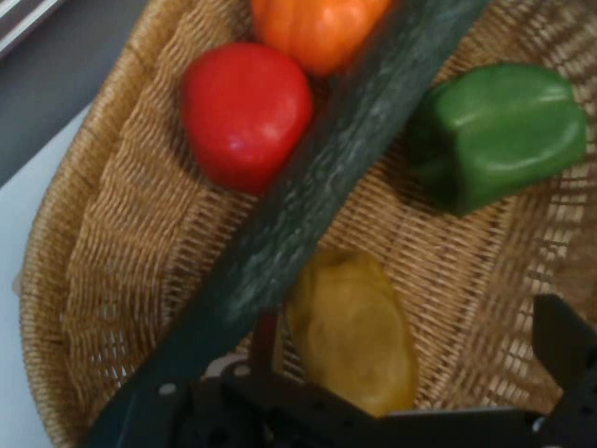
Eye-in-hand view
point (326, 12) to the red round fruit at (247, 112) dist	63 millimetres
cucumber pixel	(346, 158)
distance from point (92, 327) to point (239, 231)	92 millimetres
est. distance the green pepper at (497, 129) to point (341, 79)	80 millimetres
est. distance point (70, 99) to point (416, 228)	226 millimetres
